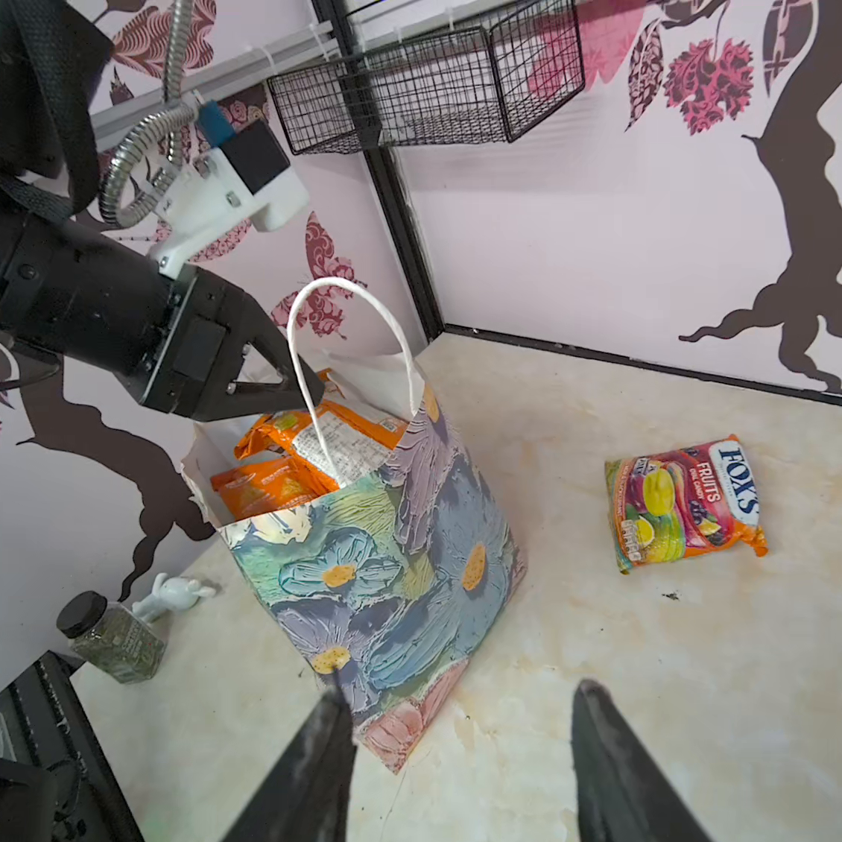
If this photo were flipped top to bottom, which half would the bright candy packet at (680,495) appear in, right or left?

right

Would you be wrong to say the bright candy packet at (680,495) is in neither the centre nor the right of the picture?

yes

